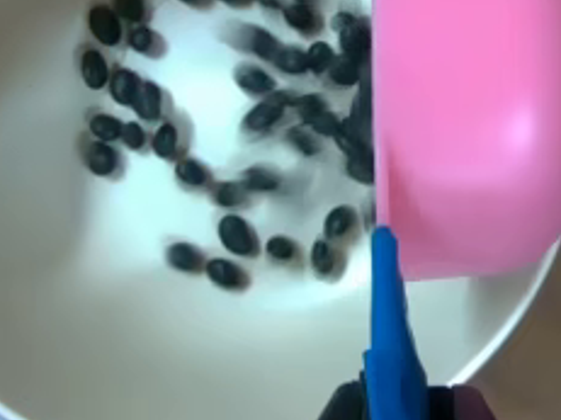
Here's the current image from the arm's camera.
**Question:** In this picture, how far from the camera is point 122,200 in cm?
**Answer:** 25.2 centimeters from the camera.

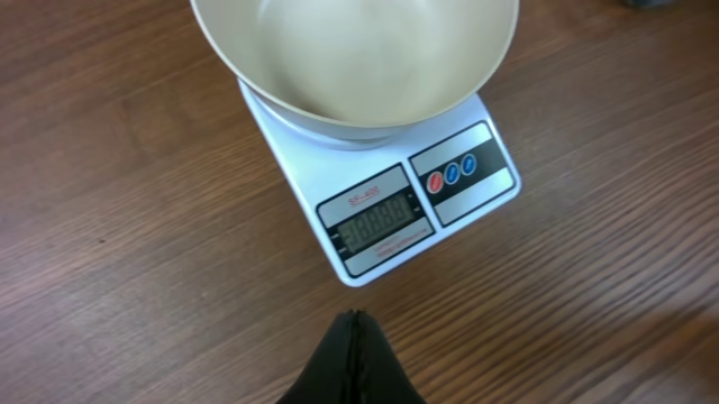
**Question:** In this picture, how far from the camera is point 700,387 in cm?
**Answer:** 28.4 centimeters from the camera.

